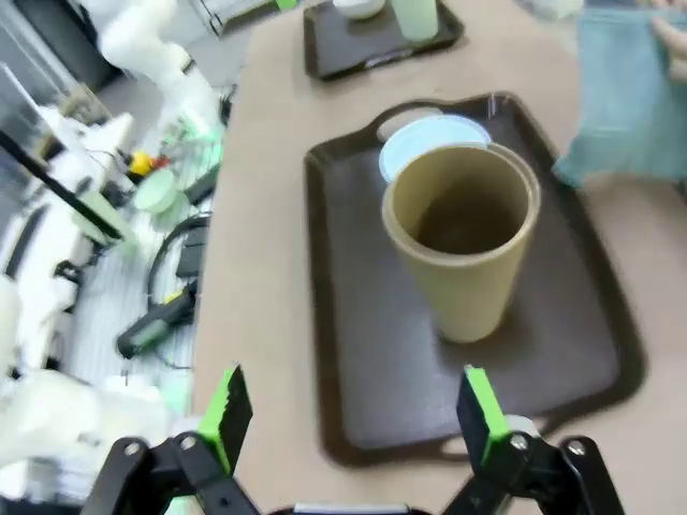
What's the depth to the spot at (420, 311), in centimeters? It's roughly 35.6 cm from the lens.
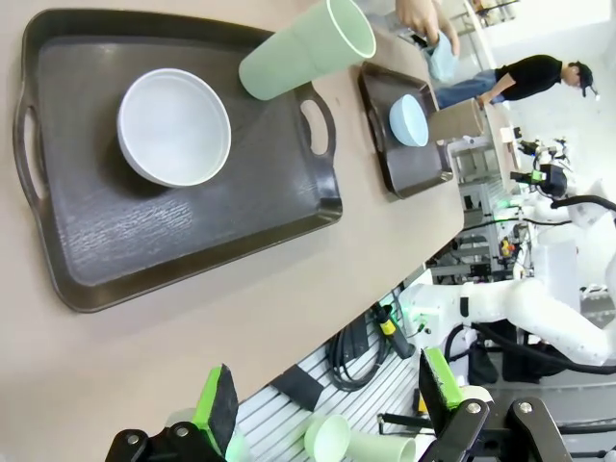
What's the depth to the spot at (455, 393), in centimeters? It's roughly 9.7 cm from the lens.
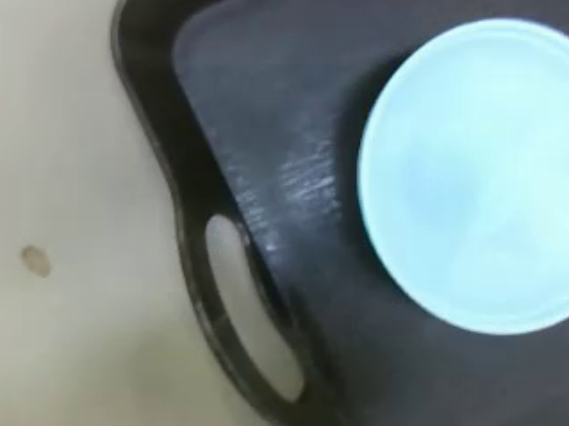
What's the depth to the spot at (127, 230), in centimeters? It's roughly 26.5 cm from the lens.
